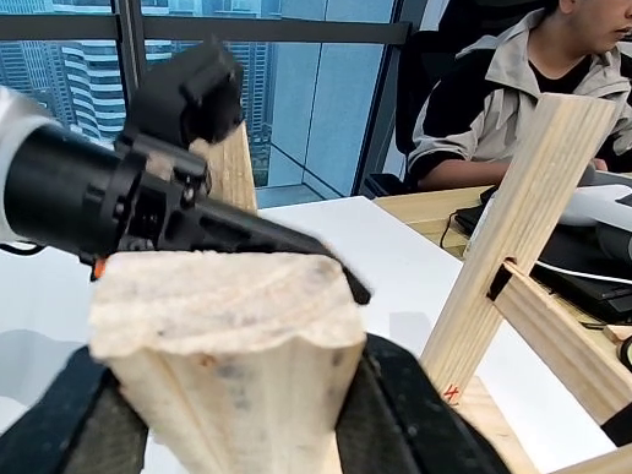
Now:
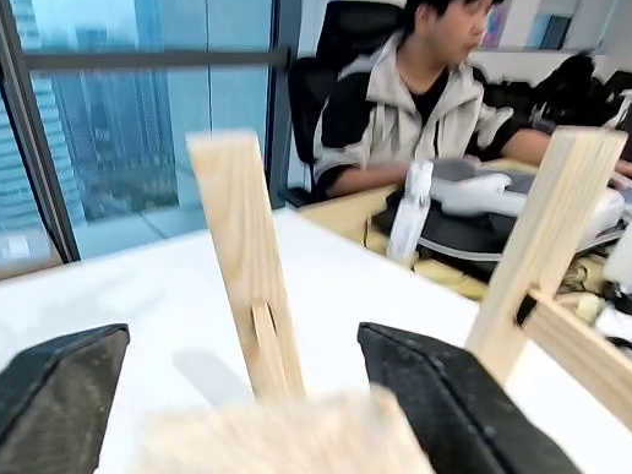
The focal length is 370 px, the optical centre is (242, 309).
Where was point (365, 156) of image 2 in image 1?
[471, 145]
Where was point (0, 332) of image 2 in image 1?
[69, 270]
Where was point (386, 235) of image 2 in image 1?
[467, 235]
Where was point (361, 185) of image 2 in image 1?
[461, 179]
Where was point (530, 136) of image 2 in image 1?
out of view
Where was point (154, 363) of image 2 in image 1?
hidden
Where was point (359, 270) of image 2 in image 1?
[423, 265]
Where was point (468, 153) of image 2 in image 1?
[601, 157]
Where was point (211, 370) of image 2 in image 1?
hidden
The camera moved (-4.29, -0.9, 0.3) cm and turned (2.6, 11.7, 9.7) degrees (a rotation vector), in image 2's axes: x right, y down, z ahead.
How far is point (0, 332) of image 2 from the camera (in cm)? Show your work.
Same point in image 1: (69, 270)
Lens distortion: small
Without the rotation = (69, 270) rotated by (-2.6, -11.7, -9.7) degrees = (-37, 323)
Parallax in x = -37 - 0 = -37 px
Pixels from centre = -37 - 242 = -279 px
Depth = (focal length * move right - pixels from centre * move ahead) / parallax = (370 * (-4.29) - (-279) * 0.3) / (-37) = (-1587.3 - (-83.7)) / (-37) = -1503.6 / (-37) = 40.6 cm
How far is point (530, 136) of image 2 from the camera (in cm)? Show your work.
Same point in image 1: out of view, so can't triangulate
Depth ≈ 108.1 cm
